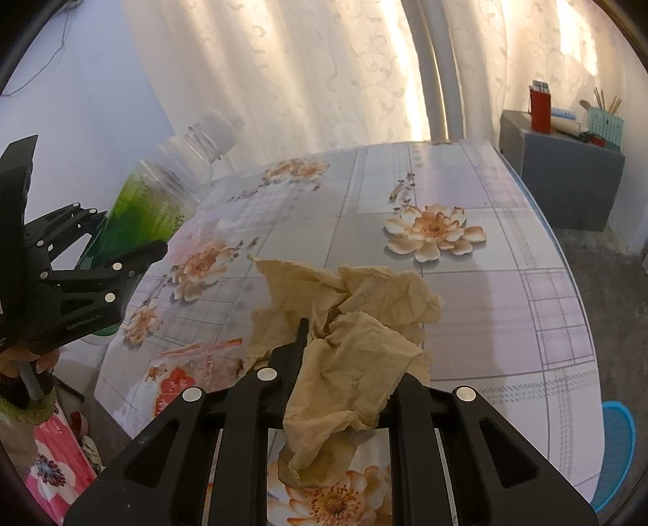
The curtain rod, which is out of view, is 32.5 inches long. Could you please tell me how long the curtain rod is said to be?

The curtain rod is said to be 32.5 inches long.

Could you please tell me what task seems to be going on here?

Wiping the table

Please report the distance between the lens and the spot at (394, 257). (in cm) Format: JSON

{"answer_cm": 23.9}

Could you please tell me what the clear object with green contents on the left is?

A bottle of green liquid

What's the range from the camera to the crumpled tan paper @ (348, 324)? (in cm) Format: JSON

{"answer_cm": 9.5}

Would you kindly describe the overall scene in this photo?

Black grippers are working over a table with a floral, checked cover, with one holding a crumpled tan cloth-like item and another by a clear bottle of green liquid. Light comes through pale patterned curtains behind the table. A grey cabinet with a few small items on top stands in the far corner.

